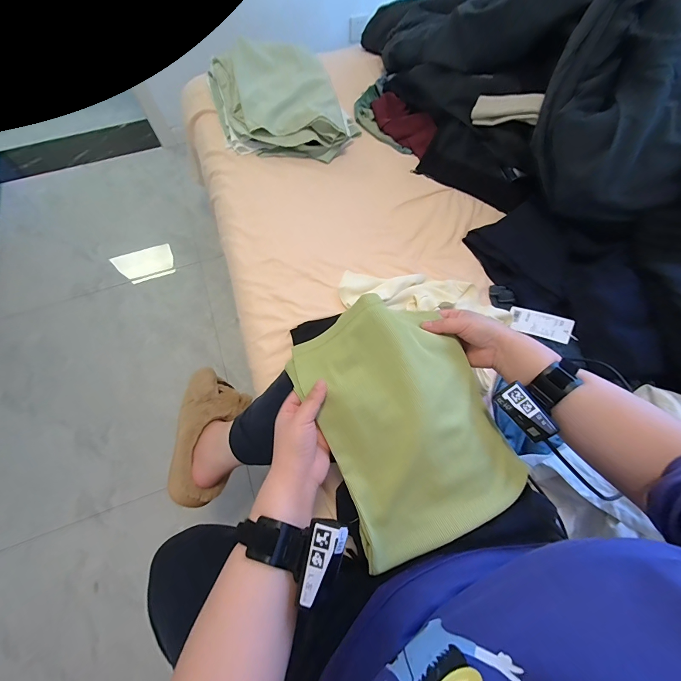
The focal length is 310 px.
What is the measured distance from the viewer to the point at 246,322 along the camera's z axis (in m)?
0.669

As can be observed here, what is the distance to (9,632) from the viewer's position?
0.803 meters

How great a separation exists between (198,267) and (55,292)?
0.579 metres

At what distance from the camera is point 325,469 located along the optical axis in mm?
362

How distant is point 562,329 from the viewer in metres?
0.596

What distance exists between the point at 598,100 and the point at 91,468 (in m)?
1.540

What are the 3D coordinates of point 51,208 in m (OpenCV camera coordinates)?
(-1.354, -0.617, 1.455)

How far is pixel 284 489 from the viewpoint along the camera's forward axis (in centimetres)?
31.8

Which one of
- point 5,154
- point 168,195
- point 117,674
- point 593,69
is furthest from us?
point 5,154

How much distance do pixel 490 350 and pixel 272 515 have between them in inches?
13.09

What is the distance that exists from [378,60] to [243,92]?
47.5cm

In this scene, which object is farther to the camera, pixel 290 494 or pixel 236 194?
pixel 236 194

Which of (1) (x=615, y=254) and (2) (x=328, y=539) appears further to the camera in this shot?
(1) (x=615, y=254)

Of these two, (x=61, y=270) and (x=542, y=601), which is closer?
(x=542, y=601)

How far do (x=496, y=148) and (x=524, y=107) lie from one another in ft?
0.313

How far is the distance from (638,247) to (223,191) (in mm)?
916

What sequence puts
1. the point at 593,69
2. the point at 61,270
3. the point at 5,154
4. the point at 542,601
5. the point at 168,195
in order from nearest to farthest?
the point at 542,601, the point at 593,69, the point at 61,270, the point at 168,195, the point at 5,154

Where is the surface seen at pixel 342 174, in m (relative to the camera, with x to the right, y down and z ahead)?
(0.004, -0.434, 0.814)

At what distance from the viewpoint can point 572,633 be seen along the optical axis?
191 millimetres

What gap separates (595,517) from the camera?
43.5 centimetres

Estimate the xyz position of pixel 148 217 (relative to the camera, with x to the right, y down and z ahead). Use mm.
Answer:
(-878, -563, 1422)

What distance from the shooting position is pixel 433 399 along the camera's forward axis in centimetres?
37.1

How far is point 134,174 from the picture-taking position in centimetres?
152.9
